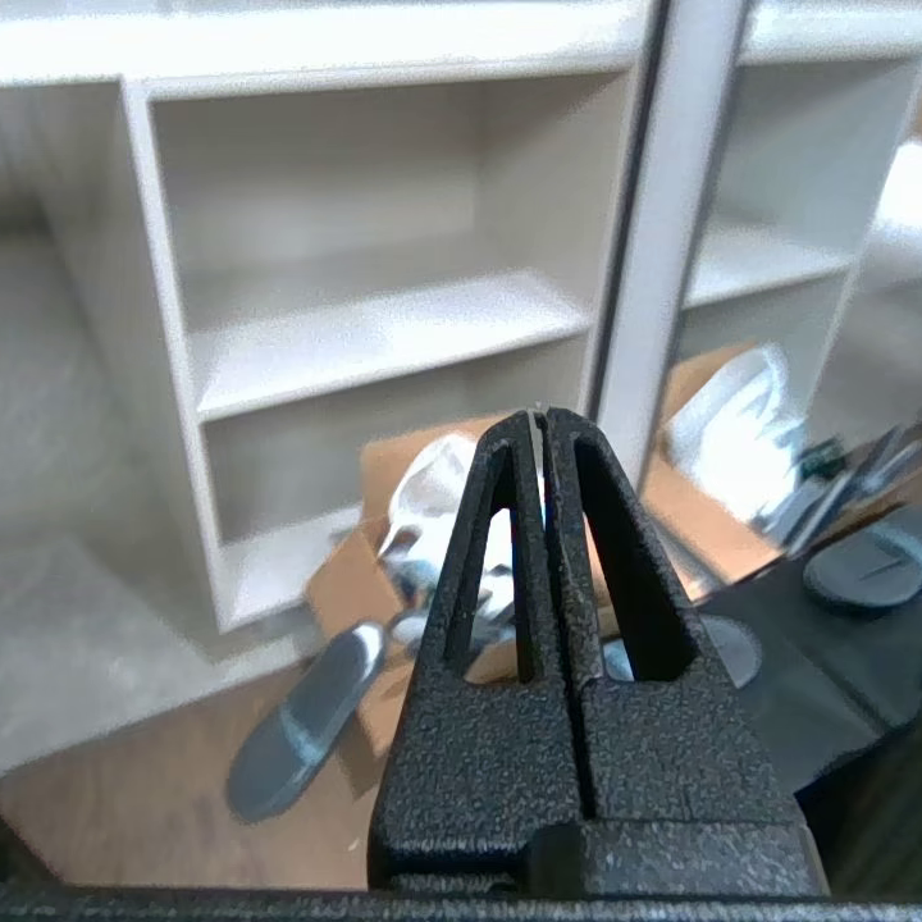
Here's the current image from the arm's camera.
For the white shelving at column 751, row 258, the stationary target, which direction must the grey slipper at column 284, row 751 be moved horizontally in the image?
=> Right.
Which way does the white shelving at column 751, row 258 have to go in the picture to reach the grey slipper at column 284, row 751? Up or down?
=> Down.
